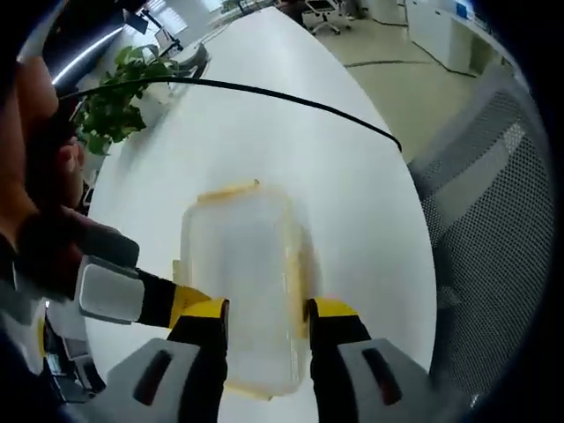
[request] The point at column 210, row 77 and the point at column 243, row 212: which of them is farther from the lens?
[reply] point at column 210, row 77
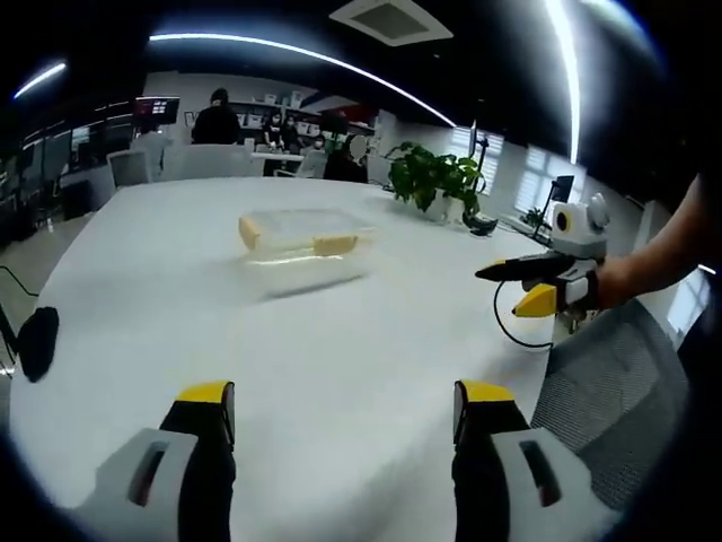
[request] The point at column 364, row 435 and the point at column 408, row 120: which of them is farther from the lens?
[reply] point at column 408, row 120
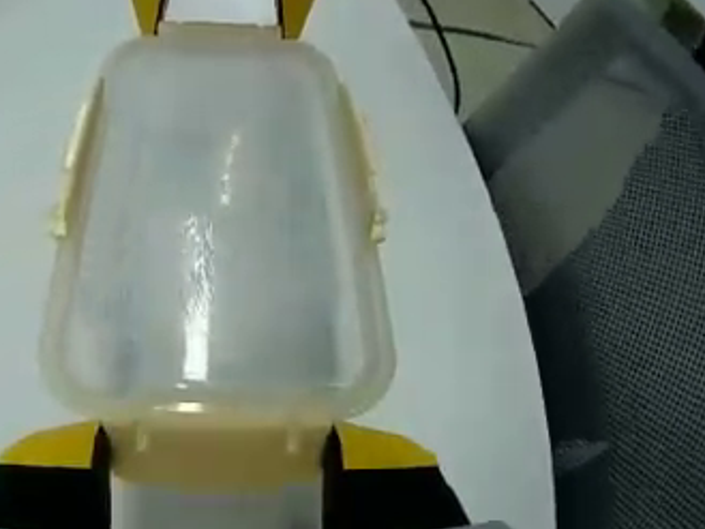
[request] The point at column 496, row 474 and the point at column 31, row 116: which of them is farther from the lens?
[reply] point at column 31, row 116
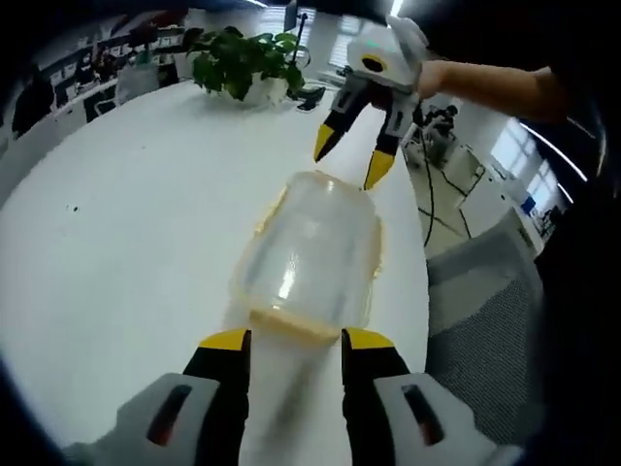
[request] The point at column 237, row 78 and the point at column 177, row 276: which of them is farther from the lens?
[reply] point at column 237, row 78
